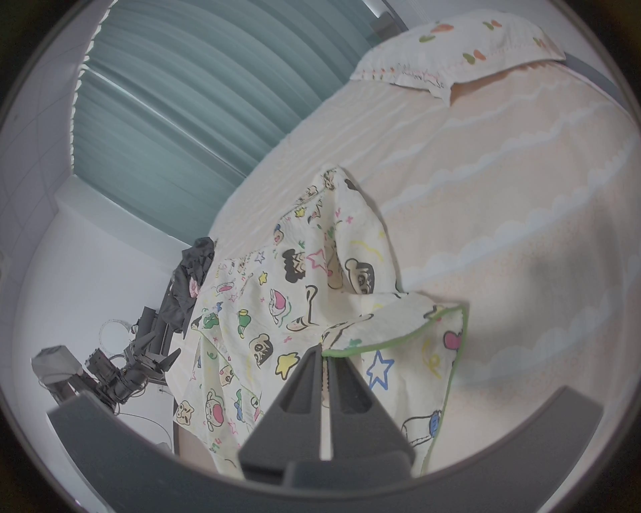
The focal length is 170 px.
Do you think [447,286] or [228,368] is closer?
[447,286]

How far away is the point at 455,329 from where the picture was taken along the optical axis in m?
0.084

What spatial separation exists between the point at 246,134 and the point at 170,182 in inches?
43.00

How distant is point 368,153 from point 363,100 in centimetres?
31.3

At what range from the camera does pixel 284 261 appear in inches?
8.72

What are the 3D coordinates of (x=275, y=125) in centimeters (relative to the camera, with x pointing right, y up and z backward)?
(-34.7, 103.0, -114.0)

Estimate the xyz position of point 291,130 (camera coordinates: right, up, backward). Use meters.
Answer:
(-0.228, 1.004, -1.182)

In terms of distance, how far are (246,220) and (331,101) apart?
71.7cm

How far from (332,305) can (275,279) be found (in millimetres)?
124

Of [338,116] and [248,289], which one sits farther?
[338,116]

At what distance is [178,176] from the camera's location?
1.398 meters

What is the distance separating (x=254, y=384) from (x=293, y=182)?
0.404 metres

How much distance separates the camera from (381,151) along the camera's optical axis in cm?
21.8

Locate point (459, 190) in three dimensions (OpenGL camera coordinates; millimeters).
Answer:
(122, 58, -120)

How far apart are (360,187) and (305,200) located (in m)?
0.103

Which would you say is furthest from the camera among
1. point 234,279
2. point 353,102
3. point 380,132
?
point 353,102

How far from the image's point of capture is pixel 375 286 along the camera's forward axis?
5.21 inches

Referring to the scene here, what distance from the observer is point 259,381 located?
0.574ft

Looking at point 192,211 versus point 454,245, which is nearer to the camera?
point 454,245

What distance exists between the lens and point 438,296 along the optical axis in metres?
0.101

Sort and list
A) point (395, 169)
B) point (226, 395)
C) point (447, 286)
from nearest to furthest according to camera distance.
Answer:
point (447, 286) < point (395, 169) < point (226, 395)

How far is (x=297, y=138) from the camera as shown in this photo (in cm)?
66.0

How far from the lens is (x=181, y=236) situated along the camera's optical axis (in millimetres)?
2153
